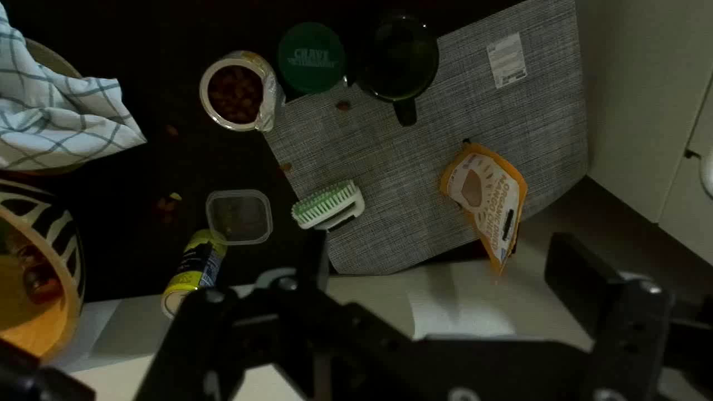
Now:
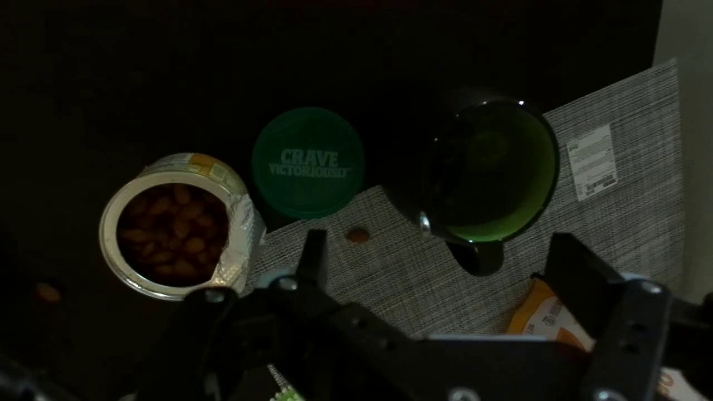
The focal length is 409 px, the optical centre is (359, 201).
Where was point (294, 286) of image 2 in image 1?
on the gripper
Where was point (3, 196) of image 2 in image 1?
[148, 74]
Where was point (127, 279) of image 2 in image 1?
[214, 117]
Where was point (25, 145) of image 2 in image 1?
[157, 45]
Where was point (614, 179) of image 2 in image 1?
[524, 73]
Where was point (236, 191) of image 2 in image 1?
[267, 71]
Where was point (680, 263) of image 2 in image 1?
[584, 139]
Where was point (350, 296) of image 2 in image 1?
[340, 146]
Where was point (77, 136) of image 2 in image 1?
[183, 40]
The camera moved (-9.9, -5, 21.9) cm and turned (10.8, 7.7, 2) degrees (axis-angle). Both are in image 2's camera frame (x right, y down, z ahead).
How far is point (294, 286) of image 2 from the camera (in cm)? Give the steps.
In image 1: it moves with the camera, so can't triangulate
Depth by eye ~ 11.4 cm
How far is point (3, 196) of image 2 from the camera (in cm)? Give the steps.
In image 1: (148, 74)
Lens distortion: small
Corrected for the turn = (148, 74) rotated by (-10.8, -7.7, -2) degrees = (80, 157)
Parallax in x = 80 - 3 = 77 px
Pixels from centre = 80 - 359 = -279 px
Depth = (focal length * move right - pixels from centre * move ahead) / parallax = (409 * (-9.9) - (-279) * 21.9) / 77 = (-4049.1 - (-6110.1)) / 77 = 2061 / 77 = 26.8 cm
